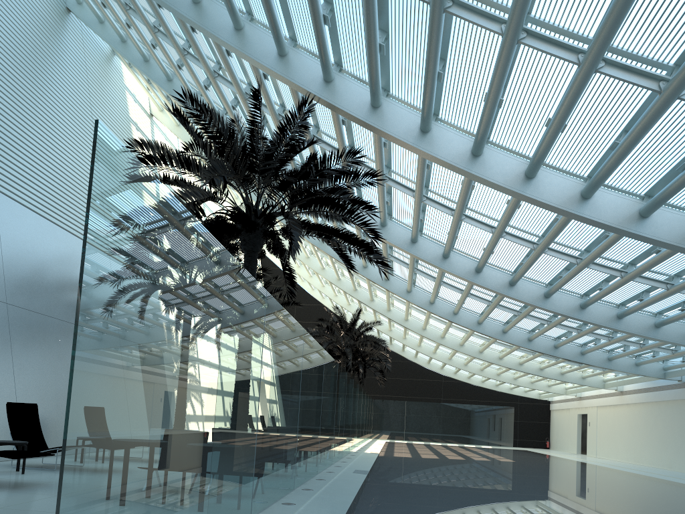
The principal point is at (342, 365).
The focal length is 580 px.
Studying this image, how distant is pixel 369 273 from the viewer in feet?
72.5

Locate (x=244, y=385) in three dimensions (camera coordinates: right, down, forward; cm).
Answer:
(-102, 21, 609)

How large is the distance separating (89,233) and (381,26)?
7173 millimetres

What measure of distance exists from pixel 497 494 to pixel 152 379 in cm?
849

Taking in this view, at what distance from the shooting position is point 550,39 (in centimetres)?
673

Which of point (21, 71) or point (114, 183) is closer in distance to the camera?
point (114, 183)

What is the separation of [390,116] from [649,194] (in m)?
4.43

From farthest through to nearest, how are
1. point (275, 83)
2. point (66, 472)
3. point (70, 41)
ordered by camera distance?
point (70, 41)
point (275, 83)
point (66, 472)

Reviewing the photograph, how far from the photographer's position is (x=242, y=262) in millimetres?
35922

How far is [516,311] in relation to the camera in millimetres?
18557

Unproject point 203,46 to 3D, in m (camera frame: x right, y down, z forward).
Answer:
(-3.18, -7.32, 13.38)

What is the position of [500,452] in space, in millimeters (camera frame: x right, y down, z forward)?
(8130, 4478, 29971)

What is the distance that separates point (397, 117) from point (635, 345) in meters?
12.1

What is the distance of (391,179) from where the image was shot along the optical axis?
1306 centimetres

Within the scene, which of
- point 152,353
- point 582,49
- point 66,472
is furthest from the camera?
point 582,49

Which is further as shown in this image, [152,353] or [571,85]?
[571,85]

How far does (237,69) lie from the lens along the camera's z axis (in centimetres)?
1322

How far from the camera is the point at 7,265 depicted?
1252cm

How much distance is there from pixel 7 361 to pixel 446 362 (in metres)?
25.2

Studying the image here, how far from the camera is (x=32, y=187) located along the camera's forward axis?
46.0 feet

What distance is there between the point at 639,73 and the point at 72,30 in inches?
684

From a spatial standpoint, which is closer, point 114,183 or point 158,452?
point 114,183

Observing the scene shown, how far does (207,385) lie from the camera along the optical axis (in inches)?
194
